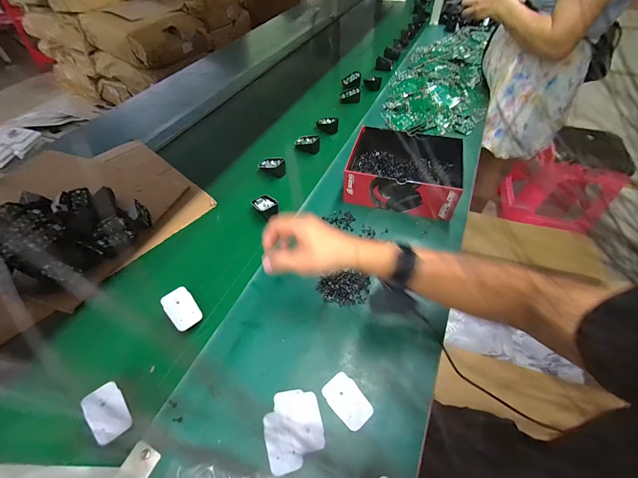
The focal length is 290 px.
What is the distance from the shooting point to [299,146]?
788mm

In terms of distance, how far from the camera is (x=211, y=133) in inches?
41.46

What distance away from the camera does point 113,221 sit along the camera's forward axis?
0.601 m

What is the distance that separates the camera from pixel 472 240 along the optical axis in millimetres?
1052

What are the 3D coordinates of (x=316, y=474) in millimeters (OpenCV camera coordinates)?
(-3, 293, 358)

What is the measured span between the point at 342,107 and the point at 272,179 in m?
0.428

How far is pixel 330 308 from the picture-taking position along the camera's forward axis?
49.6cm

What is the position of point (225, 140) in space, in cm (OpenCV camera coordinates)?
(-36.0, -37.8, 110.6)

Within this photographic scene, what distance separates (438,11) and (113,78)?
1971 millimetres

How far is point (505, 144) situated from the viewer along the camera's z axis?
1.017 meters

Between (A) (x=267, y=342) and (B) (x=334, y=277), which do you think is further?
(B) (x=334, y=277)

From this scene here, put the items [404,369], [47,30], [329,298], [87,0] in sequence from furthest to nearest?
[47,30]
[87,0]
[329,298]
[404,369]

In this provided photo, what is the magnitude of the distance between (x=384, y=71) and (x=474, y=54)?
406 mm

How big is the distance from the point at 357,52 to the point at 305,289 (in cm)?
123.0

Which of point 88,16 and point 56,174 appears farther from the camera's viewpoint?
point 88,16

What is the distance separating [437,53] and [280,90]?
101.8 cm

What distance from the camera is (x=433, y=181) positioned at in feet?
2.300

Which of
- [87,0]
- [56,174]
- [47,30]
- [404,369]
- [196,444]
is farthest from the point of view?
[47,30]

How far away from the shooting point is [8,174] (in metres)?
0.750

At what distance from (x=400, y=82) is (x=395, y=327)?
0.913 m

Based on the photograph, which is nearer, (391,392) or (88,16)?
(391,392)

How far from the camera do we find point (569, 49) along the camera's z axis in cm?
80.5

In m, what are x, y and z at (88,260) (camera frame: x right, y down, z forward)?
(-0.445, 0.042, 0.555)
